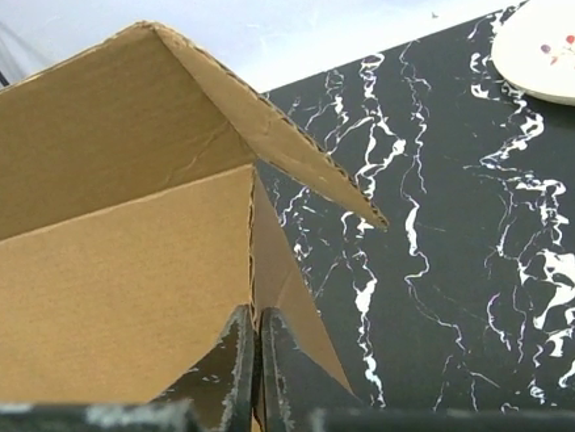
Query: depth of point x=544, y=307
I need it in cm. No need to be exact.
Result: 30 cm.
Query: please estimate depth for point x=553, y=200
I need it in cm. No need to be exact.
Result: 36 cm.
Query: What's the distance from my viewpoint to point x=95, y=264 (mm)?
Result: 181 mm.
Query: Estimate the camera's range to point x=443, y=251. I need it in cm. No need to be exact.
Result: 36 cm.
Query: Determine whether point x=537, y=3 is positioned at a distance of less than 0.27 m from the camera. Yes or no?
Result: No.
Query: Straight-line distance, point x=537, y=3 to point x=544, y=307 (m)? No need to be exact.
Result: 0.34 m.
